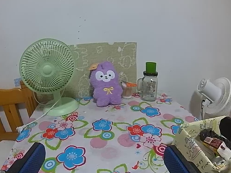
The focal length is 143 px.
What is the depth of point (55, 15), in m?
0.588
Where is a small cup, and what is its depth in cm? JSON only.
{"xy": [127, 90], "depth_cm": 71.1}
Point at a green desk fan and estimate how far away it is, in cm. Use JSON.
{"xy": [50, 78], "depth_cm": 49.1}
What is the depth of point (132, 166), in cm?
33.2
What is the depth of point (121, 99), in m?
0.719
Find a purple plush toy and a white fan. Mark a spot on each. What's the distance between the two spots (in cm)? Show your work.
Purple plush toy: pixel (107, 85), depth ≈ 64.6 cm
White fan: pixel (216, 96), depth ≈ 68.9 cm
Offset in the image plane ≈ 68.6 cm
Depth offset = 68.9 - 64.6 = 4.3 cm
Total distance = √(offset in the image plane² + depth offset²) = √(68.6² + 4.3²) = 68.7 cm
